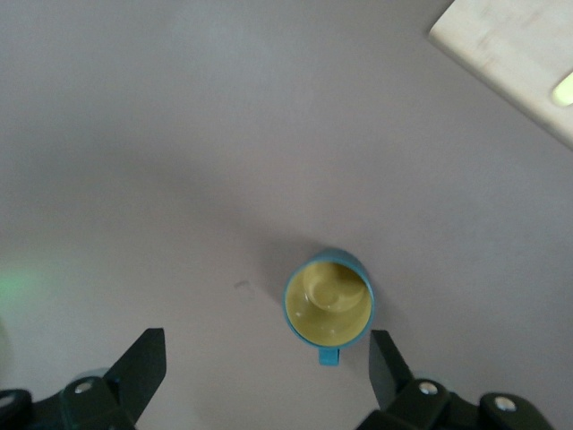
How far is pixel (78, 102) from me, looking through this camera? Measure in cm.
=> Pixel (78, 102) sits about 46.1 centimeters away.
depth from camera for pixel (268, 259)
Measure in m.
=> It's about 0.419 meters away.
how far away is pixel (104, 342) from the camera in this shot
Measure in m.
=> 0.466 meters.
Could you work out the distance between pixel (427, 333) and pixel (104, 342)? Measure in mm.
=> Looks like 415 millimeters.
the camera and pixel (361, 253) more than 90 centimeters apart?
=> no
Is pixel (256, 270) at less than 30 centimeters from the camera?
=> no
